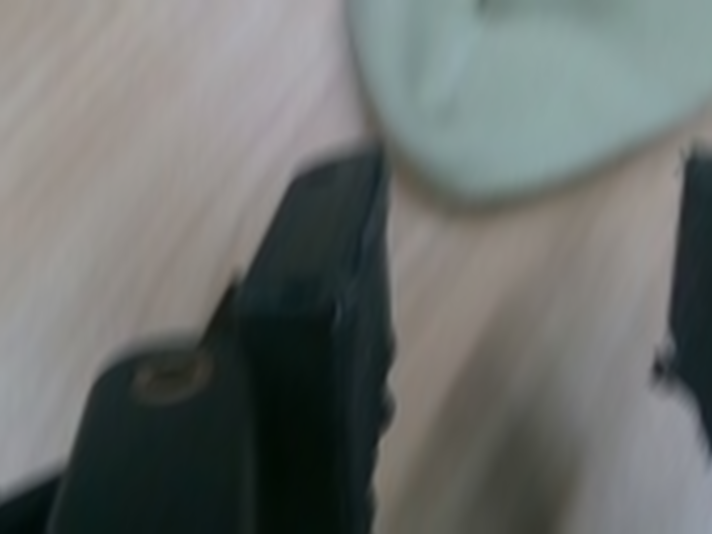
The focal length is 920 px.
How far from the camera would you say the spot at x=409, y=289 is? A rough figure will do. 5 in
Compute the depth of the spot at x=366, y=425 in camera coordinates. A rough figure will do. 3 in
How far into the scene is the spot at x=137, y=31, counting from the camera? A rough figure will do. 6 in
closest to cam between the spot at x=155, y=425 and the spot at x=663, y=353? The spot at x=155, y=425
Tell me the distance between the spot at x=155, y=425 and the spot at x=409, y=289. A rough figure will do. 3 in
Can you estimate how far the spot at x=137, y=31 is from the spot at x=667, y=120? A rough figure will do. 4 in
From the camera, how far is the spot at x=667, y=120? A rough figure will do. 6 in
